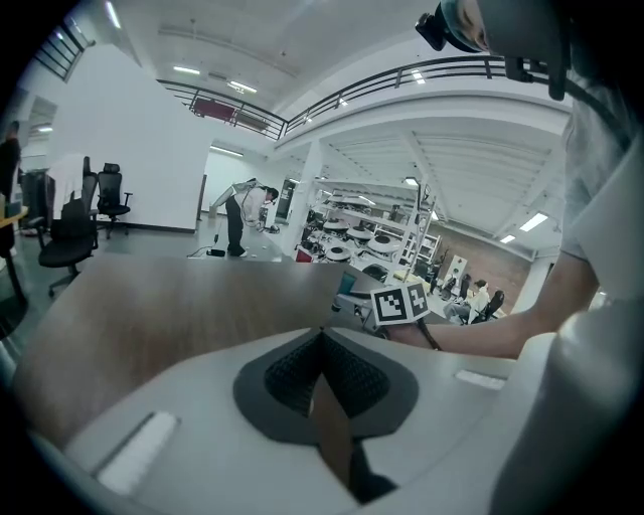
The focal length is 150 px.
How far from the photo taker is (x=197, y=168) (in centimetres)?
216.4

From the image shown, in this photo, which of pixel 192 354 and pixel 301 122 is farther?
pixel 301 122

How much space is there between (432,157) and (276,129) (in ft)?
14.687

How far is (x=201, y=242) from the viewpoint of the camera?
231.0cm

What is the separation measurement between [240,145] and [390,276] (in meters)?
4.966

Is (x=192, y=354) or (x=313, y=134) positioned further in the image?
(x=313, y=134)

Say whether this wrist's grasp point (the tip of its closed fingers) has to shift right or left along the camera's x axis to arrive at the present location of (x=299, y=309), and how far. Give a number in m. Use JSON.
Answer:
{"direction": "left", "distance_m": 0.065}

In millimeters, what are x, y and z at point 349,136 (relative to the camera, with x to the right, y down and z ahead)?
(455, -1916, 2032)

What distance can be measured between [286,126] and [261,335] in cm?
587.5

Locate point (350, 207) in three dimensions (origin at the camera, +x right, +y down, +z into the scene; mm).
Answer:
(408, -675, 2023)

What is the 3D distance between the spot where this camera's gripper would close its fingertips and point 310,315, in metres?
0.288

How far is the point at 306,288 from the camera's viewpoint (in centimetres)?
51.2

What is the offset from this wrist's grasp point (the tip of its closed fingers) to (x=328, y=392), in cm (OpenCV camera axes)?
(0.4, 16.2, 8.3)

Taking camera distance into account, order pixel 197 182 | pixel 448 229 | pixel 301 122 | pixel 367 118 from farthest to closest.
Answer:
pixel 448 229 → pixel 301 122 → pixel 197 182 → pixel 367 118

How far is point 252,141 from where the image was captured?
3594 mm

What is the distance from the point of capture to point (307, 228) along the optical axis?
8.575ft

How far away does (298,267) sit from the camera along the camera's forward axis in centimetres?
67.1

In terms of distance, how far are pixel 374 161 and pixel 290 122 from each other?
3.046 metres

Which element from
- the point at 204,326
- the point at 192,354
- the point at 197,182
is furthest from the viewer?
the point at 197,182

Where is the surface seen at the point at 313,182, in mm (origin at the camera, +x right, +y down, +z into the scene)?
(-137, -1348, 2606)

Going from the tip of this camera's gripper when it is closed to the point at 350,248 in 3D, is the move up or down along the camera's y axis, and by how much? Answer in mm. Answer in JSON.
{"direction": "up", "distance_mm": 145}

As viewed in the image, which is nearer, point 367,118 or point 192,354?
point 192,354

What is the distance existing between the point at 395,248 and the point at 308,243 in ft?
5.007

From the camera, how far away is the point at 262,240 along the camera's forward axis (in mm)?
3619

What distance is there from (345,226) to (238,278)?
6.445 ft

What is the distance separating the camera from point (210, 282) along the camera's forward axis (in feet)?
1.185

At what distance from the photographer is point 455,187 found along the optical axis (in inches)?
101.22
